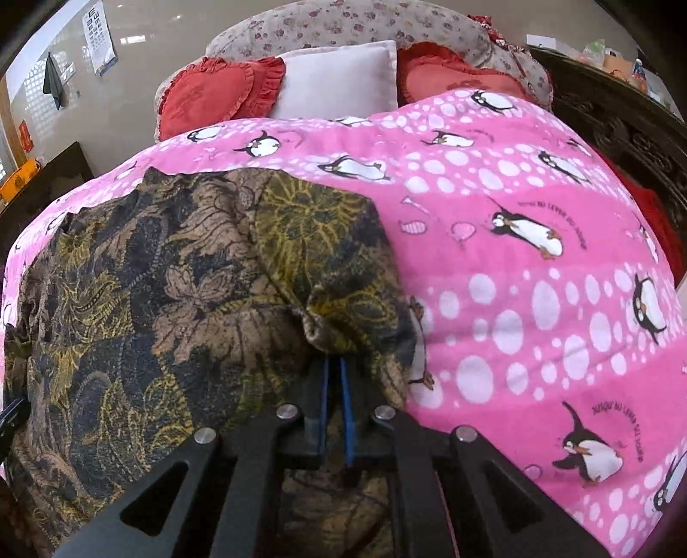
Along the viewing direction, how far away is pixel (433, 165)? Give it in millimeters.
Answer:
about 173 millimetres
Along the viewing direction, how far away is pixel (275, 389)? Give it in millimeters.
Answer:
about 100 millimetres
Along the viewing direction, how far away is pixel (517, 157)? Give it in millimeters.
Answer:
about 152 millimetres
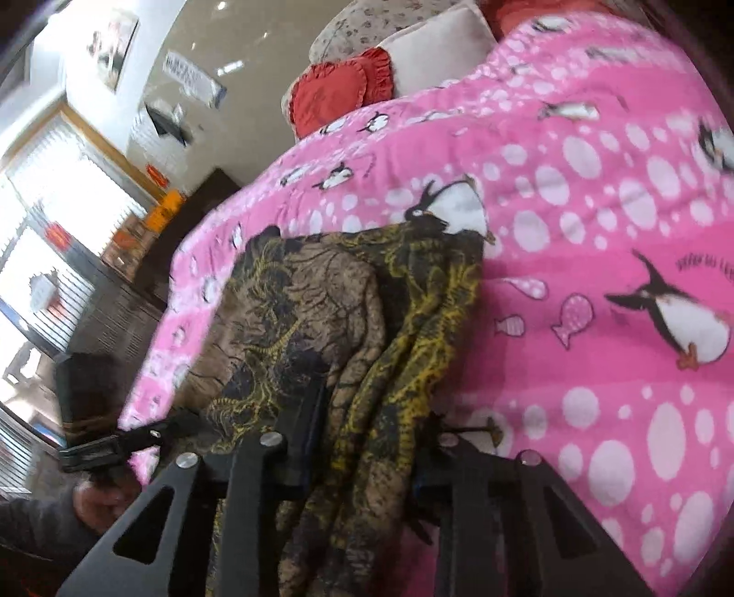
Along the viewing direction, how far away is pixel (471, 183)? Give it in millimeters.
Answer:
about 132 millimetres
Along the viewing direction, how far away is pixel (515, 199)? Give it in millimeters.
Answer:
about 114 millimetres
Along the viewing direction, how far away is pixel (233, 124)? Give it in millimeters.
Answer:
about 1245 millimetres
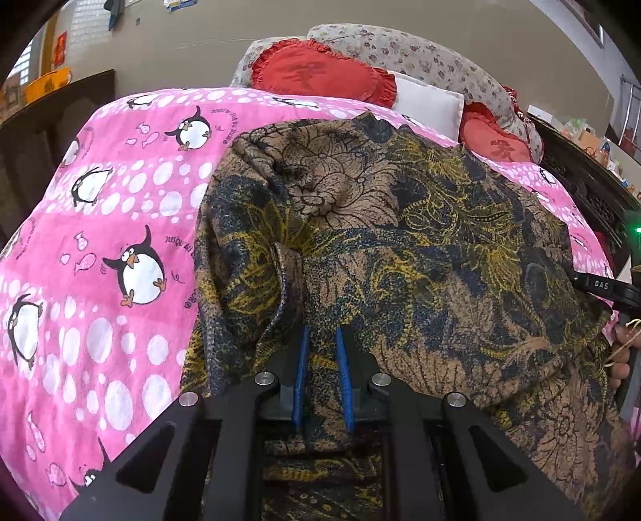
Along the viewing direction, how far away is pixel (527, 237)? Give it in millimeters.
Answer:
about 183 millimetres
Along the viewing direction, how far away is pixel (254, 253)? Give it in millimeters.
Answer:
about 112 millimetres
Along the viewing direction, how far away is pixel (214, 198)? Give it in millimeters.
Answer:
about 126 millimetres
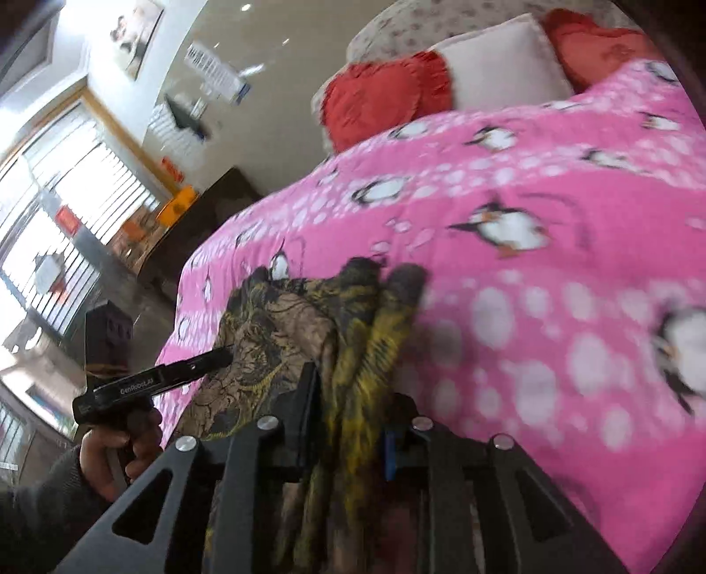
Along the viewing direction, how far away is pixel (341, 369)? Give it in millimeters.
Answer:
about 101 millimetres
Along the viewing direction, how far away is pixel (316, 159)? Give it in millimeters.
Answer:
about 1309 millimetres
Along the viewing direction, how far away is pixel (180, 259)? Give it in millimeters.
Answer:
about 1371 millimetres
